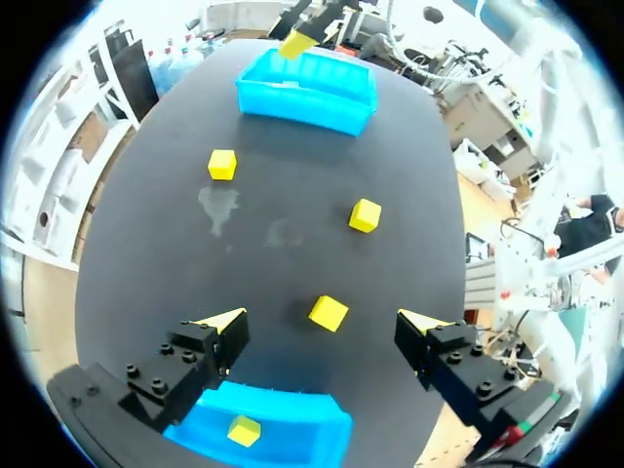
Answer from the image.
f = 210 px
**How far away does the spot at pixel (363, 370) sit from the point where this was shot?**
0.228 meters.

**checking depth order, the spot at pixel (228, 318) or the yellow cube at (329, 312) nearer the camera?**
The spot at pixel (228, 318).

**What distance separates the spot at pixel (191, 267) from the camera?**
0.215 meters.

